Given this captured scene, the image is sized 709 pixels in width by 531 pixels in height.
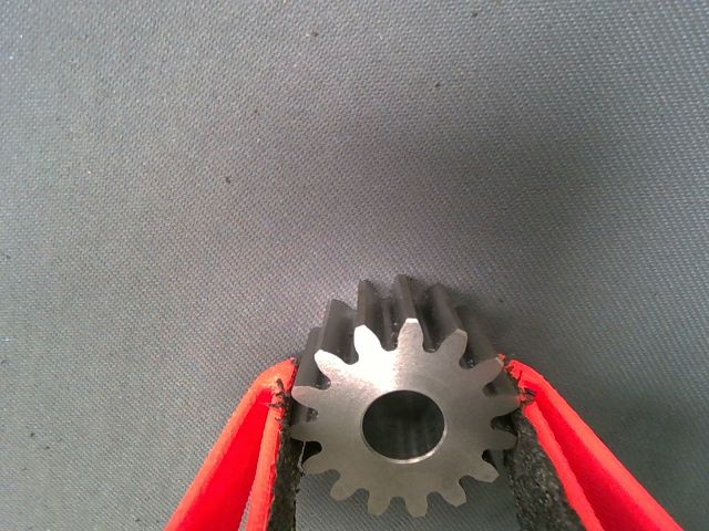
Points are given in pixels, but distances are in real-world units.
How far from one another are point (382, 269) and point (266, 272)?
26mm

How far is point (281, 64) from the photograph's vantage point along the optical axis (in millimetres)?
84

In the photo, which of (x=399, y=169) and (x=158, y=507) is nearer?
(x=399, y=169)

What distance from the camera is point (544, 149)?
0.282ft

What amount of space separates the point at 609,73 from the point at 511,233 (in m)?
0.035

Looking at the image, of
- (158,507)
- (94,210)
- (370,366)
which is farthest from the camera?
(158,507)

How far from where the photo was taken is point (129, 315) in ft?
0.327

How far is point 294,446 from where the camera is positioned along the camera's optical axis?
0.251 feet

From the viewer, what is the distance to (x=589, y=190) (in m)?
0.088

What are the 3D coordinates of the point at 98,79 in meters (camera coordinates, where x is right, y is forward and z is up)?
(-0.053, 0.086, 0.040)

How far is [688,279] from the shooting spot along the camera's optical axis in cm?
9.2

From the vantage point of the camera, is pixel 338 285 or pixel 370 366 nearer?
pixel 370 366

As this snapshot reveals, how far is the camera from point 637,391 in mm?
100

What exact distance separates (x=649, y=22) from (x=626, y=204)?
0.111ft

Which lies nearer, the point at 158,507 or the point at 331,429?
the point at 331,429

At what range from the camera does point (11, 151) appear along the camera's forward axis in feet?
0.296

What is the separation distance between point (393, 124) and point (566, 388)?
7.2 centimetres

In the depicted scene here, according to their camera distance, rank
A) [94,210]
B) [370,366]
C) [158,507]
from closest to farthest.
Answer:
[370,366] → [94,210] → [158,507]

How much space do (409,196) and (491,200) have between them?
0.017 metres

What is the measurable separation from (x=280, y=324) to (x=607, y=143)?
0.259 ft

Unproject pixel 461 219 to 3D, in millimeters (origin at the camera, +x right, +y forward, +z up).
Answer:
(22, 91, 11)

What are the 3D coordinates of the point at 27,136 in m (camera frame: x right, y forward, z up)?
(-0.070, 0.089, 0.029)

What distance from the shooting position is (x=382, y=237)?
0.303 feet
